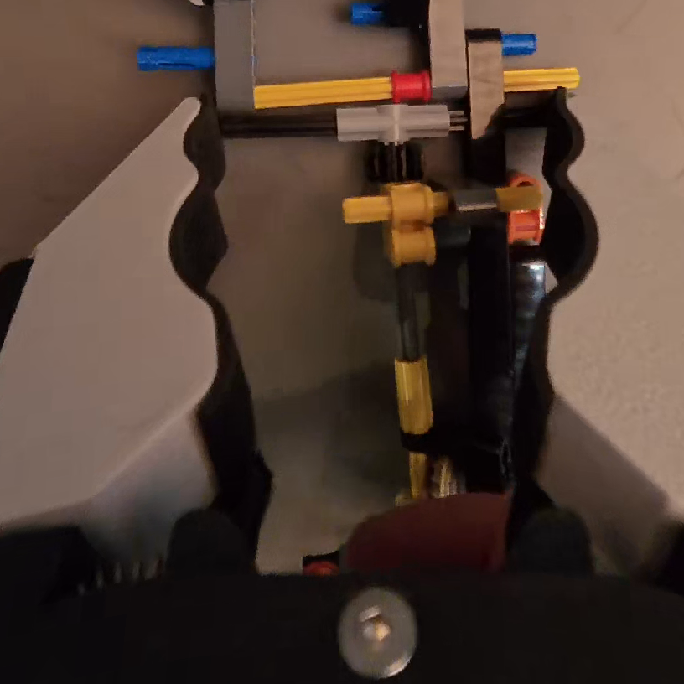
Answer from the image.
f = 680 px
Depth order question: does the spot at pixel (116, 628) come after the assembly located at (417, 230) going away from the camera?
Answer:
nope
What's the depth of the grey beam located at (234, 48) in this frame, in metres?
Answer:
0.131
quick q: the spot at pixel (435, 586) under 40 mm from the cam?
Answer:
nope
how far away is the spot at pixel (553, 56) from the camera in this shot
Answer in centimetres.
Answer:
13.8
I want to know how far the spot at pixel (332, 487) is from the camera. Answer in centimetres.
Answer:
17.6
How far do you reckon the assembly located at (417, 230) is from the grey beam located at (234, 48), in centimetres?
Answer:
5.4
